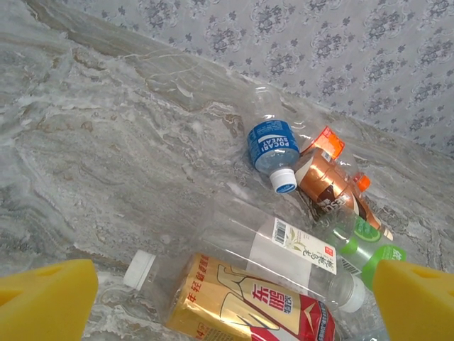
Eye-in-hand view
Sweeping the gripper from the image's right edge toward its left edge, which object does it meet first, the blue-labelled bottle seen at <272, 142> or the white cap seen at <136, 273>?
the blue-labelled bottle
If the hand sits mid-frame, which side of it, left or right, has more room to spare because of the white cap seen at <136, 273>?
right
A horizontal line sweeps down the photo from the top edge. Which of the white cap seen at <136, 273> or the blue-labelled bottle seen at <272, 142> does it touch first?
the blue-labelled bottle
